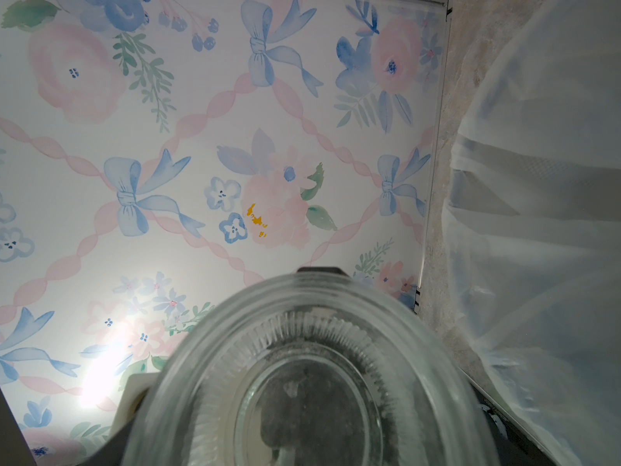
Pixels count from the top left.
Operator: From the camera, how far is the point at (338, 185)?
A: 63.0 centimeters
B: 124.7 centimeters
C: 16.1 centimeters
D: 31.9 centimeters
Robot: A
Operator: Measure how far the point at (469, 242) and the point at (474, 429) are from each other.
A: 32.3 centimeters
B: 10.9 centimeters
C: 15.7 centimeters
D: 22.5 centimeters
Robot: C
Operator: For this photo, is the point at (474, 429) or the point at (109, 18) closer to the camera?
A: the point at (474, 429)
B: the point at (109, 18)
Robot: A
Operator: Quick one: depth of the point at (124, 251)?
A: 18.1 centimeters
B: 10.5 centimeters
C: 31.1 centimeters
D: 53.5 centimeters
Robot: D
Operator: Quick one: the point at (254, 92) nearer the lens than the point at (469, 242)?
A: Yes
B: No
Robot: B
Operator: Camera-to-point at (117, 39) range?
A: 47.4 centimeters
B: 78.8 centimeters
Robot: A
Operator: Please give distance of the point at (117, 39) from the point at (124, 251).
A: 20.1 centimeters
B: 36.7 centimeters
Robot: B
